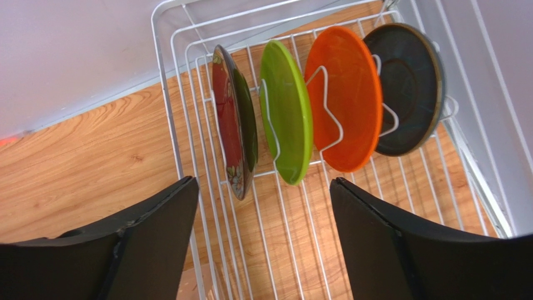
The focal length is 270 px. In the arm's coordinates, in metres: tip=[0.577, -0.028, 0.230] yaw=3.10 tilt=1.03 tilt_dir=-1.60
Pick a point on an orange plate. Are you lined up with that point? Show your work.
Orange plate: pixel (339, 52)
Where the gripper would land if lowered vertically: (267, 185)
Offset right in the image ≈ 0.076 m
Offset up in the image ≈ 0.132 m
Image right, in the arm's axes = (cos(yaw), sin(yaw)) = (cos(3.10), sin(3.10)) = (-0.999, 0.042)
Image up, in the arm's axes = (-sin(yaw), cos(yaw)) = (-0.042, -0.999)
Move = offset right × image right + offset up × image up = 0.076 × (-0.999, 0.042) + 0.132 × (-0.042, -0.999) = (-0.081, -0.129) m
New position = tip + move = (0.577, -0.028) + (-0.081, -0.129) = (0.496, -0.157) m
Distance to move = √((-0.081)² + (-0.129)²) = 0.152 m
Lined up (within 0.02 m)? 0.152 ≥ 0.02, so no
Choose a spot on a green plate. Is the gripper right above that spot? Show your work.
Green plate: pixel (289, 104)
Where the gripper would land if lowered vertically: (267, 185)
Offset right in the image ≈ 0.022 m
Offset up in the image ≈ 0.070 m
Image right, in the arm's axes = (cos(yaw), sin(yaw)) = (cos(3.10), sin(3.10)) = (-0.999, 0.042)
Image up, in the arm's axes = (-sin(yaw), cos(yaw)) = (-0.042, -0.999)
Move = offset right × image right + offset up × image up = 0.022 × (-0.999, 0.042) + 0.070 × (-0.042, -0.999) = (-0.025, -0.069) m
New position = tip + move = (0.577, -0.028) + (-0.025, -0.069) = (0.552, -0.097) m
Distance to move = √((-0.025)² + (-0.069)²) = 0.073 m
Lined up (within 0.02 m)? 0.073 ≥ 0.02, so no
